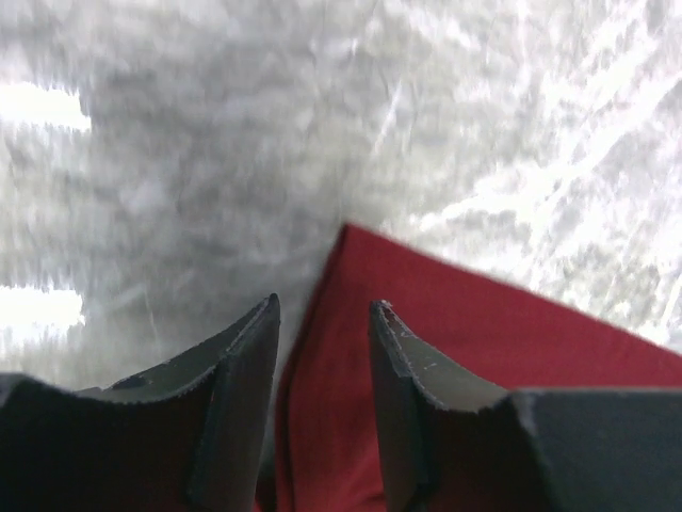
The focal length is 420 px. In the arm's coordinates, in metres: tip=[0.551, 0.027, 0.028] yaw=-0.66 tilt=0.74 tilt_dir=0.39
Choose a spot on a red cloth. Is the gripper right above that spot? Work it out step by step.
Red cloth: pixel (513, 336)
Going straight down, the gripper lands at: (312, 298)
Offset right in the picture ~ 0.108 m
Offset up in the picture ~ -0.035 m
Picture right, in the arm's axes = (cos(yaw), sin(yaw)) = (cos(-0.66), sin(-0.66)) = (0.790, -0.613)
Picture up, in the arm's axes = (-sin(yaw), cos(yaw)) = (0.613, 0.790)
Move = offset right * picture right + offset up * picture up = 0.108 * (0.790, -0.613) + (-0.035) * (0.613, 0.790) = (0.064, -0.094) m
Target = tip + move = (0.551, 0.027) + (0.064, -0.094) = (0.615, -0.067) m
Length of the move = sqrt(0.064**2 + (-0.094)**2) = 0.114 m
Lined up (within 0.02 m)? 0.114 >= 0.02, so no
